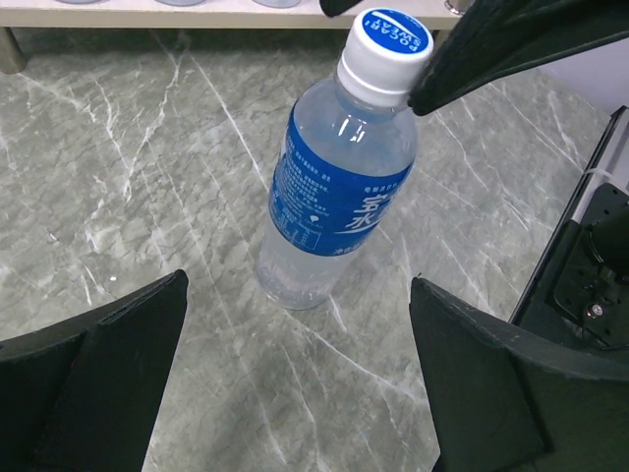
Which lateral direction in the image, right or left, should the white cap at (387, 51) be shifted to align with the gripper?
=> Left
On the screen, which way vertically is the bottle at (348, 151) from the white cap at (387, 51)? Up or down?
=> Down
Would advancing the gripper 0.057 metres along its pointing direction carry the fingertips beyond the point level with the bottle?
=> Yes
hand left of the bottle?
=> Yes
